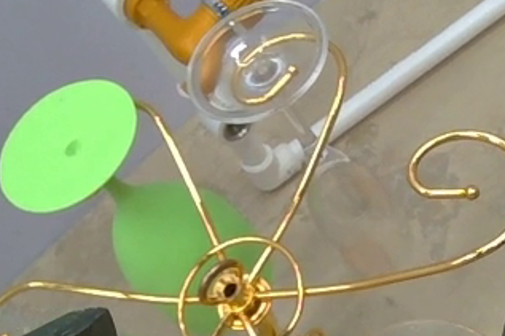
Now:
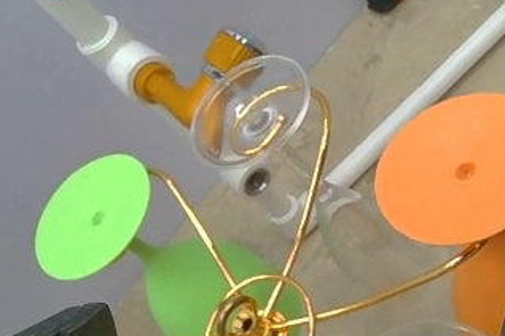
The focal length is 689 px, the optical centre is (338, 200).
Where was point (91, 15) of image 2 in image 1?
out of view
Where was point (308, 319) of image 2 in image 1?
[297, 292]
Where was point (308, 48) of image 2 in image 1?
out of view
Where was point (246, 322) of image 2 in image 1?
[228, 287]
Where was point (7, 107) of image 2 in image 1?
out of view
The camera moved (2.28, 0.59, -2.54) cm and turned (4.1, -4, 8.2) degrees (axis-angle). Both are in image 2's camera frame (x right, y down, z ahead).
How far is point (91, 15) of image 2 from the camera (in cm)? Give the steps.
Match in image 1: out of view, so can't triangulate
Depth by eye ≈ 46.3 cm
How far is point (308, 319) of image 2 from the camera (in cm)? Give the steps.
Match in image 1: (297, 292)
Lens distortion: small
Corrected for the turn = (297, 292) rotated by (-4.1, 4, -8.2) degrees = (362, 344)
Parallax in x = 362 − 308 = 54 px
Pixels from centre = 362 − 338 = 24 px
Depth = (focal length × move right − pixels from centre × move ahead) ÷ parallax = (689 × 2.28 − 24 × (-2.54)) ÷ 54 = (1570.92 − (-60.96)) ÷ 54 = 1631.88 ÷ 54 = 30.2 cm
